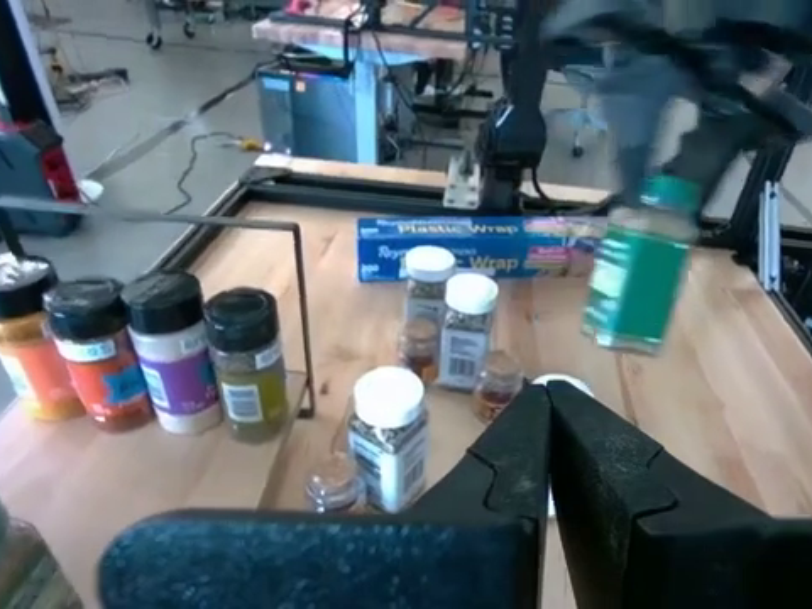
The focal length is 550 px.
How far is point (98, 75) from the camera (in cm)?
376.1
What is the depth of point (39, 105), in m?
2.13
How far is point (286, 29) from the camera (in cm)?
201.9
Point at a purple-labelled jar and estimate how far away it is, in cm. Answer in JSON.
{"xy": [164, 295], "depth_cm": 33.6}
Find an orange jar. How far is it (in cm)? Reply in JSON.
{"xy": [9, 279], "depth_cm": 33.1}
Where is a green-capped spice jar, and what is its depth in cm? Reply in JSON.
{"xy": [2, 572], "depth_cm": 22.3}
